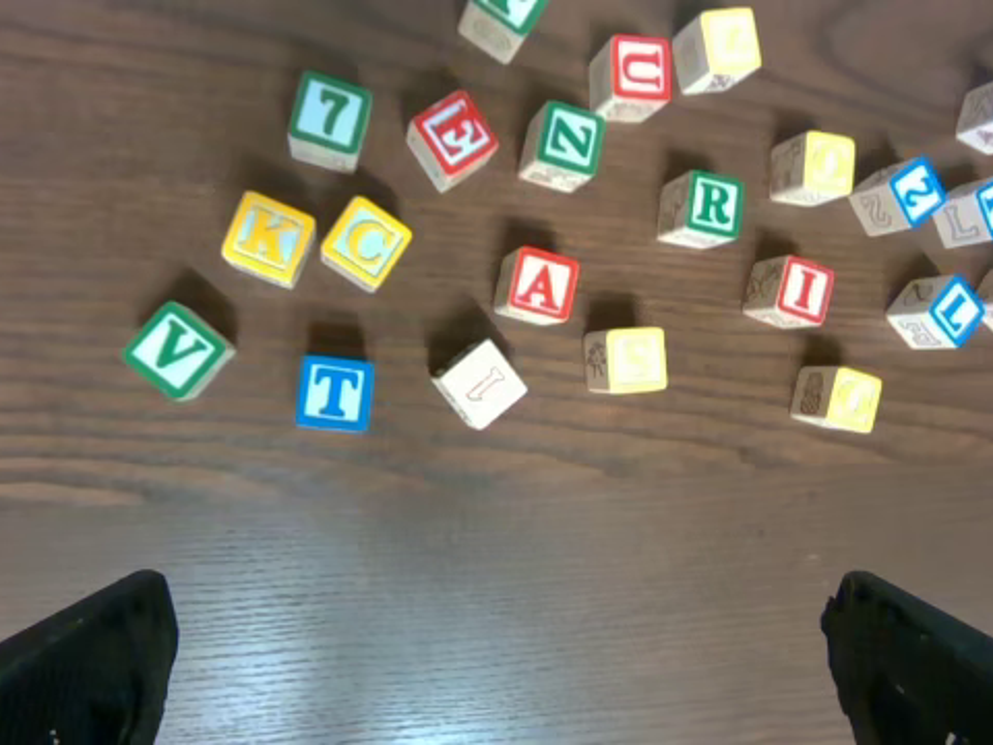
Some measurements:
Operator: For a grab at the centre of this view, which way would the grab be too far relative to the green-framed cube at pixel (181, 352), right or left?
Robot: right
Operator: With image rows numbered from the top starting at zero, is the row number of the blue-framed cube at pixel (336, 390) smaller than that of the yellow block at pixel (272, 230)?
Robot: no
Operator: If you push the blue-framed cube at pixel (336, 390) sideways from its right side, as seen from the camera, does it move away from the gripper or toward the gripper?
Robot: away from the gripper
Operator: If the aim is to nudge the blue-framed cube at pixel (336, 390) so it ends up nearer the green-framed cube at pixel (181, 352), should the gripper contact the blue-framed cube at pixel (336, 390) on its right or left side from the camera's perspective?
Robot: right
